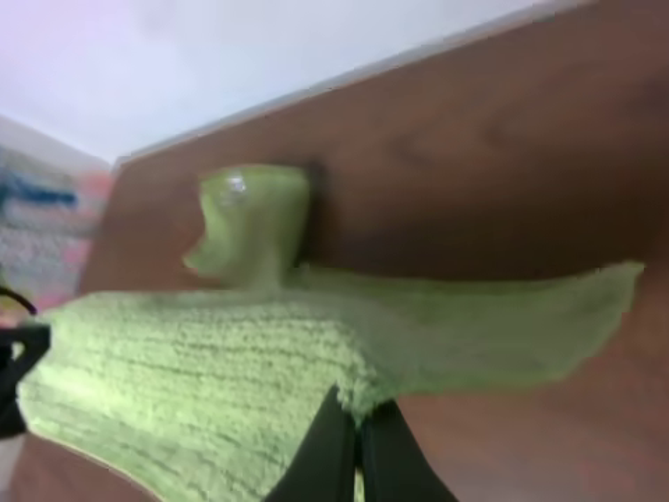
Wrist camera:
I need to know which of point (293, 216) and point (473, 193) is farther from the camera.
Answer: point (293, 216)
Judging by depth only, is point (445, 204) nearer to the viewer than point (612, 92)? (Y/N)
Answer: N
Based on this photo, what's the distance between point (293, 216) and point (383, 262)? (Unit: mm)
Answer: approximately 113 millimetres
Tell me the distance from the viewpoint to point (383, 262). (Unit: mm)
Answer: approximately 391 millimetres
